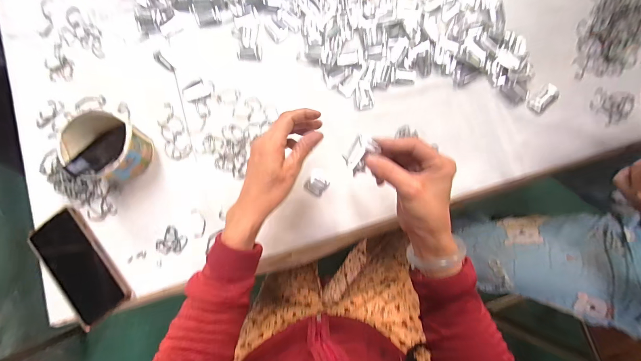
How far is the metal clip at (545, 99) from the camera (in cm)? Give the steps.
Edges: (530, 110), (556, 86)
Actual span across the line of sight ≈ 5.9 cm
Span in the image = √((556 - 530)² + (110 - 86)²) = 35 px
Focal length ≈ 280 px
Depth = focal length × actual span / span in the image = 280 × 5.9 / 35 = 47.2 cm
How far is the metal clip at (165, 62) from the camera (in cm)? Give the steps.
Edges: (154, 52), (172, 72)
Actual span across the line of sight ≈ 4.4 cm
Span in the image = √((172 - 154)² + (72 - 52)²) = 27 px
Depth = focal length × actual span / span in the image = 280 × 4.4 / 27 = 45.6 cm
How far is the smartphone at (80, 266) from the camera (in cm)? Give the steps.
Edges: (48, 219), (111, 312)
Actual span across the line of sight ≈ 16.4 cm
Span in the image = √((111 - 48)² + (312 - 219)²) = 112 px
Depth = focal length × actual span / span in the image = 280 × 16.4 / 112 = 41.0 cm
